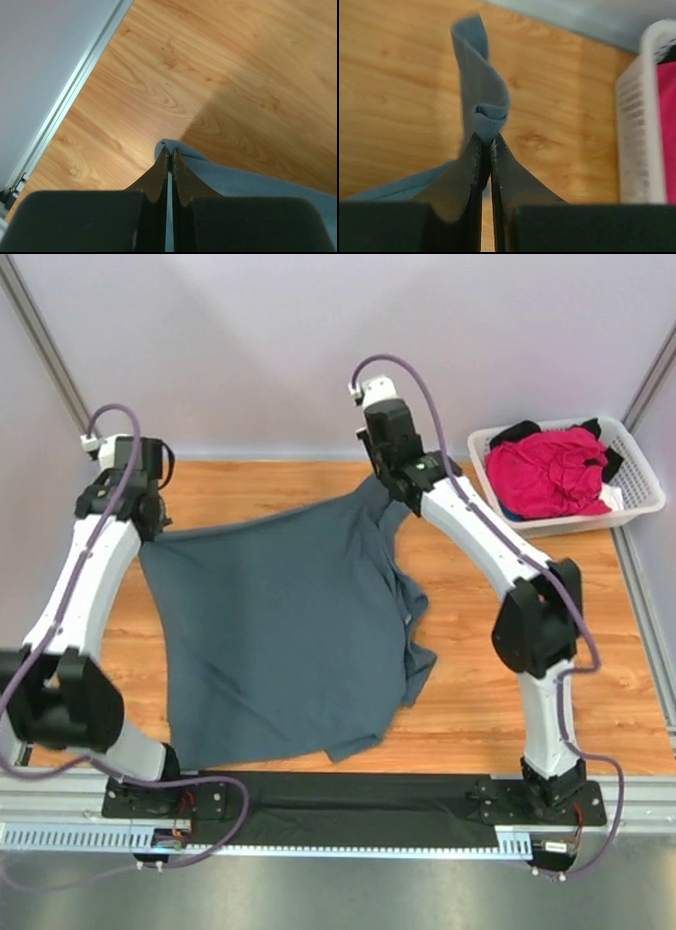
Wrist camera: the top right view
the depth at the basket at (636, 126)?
381 millimetres from the camera.
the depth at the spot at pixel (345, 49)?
345 millimetres from the camera.
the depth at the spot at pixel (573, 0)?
417 millimetres from the camera.
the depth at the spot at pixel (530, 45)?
422 millimetres from the camera.
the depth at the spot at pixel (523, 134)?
403 millimetres from the camera.
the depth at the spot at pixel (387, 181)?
344 millimetres from the camera.
